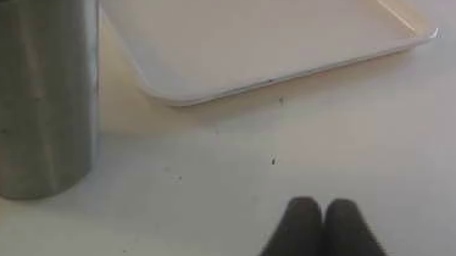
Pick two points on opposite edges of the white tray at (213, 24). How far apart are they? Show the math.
Real span: about 23.2 cm
Edge pixels: (119, 39), (403, 3)
Span in pixels = sqrt((403 - 119)^2 + (39 - 3)^2) = 286 px
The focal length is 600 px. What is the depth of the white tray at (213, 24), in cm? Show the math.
Distance from the camera = focal length * real span / span in pixels = 600 * 23.2 / 286 = 48.7 cm
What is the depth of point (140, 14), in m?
0.456
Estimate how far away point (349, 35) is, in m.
0.472
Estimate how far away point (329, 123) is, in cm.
38.4
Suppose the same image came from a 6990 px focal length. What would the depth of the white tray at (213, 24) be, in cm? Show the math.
Distance from the camera = focal length * real span / span in pixels = 6990 * 23.2 / 286 = 567.0 cm
